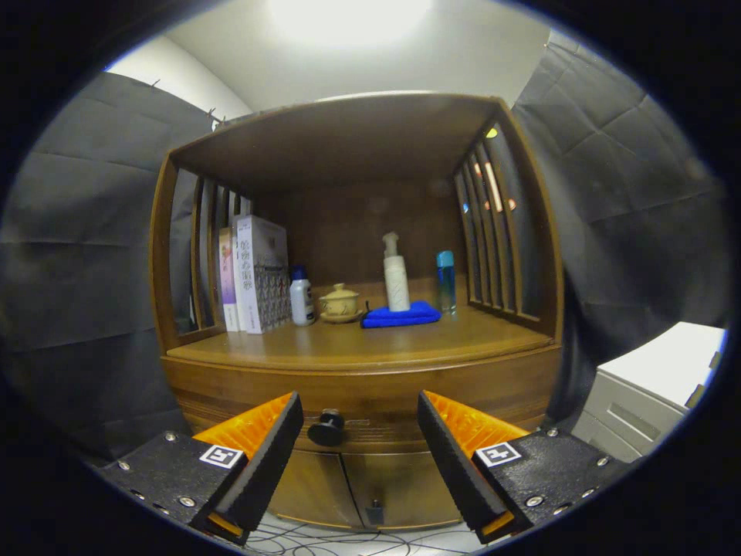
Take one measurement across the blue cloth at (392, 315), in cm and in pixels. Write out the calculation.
Real size ≈ 13.1 cm
Opposite edges: (363, 319), (436, 310)
Size in the image = √((436 - 363)² + (319 - 310)²) = 74 px
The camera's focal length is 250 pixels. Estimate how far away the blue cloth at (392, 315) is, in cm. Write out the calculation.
Distance = focal length · real size / size in the image = 250 · 13.1 / 74 = 44.3 cm
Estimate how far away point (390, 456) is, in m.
0.253
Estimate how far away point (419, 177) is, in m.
0.554
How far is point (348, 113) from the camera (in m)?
0.275
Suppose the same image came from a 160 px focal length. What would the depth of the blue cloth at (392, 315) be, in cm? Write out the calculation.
Distance = focal length · real size / size in the image = 160 · 13.1 / 74 = 28.3 cm
